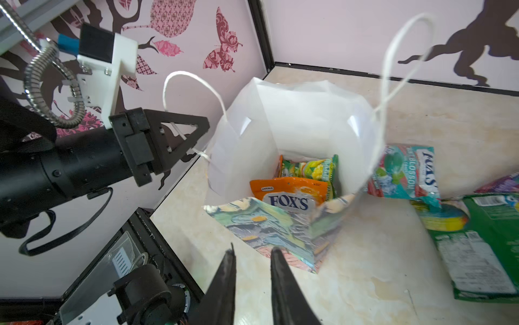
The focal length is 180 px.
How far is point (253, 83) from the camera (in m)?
0.28
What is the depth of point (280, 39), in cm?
70.5
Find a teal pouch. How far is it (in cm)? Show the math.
Location: (407, 174)
Opposite edges: (402, 198), (412, 145)
Size in the image = sqrt((412 - 402)**2 + (198 - 145)**2) = 54 px
Real size ~ 10.9 cm
Distance = focal length * real size / size in the image = 180 * 10.9 / 54 = 36.3 cm
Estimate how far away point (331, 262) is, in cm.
34.8
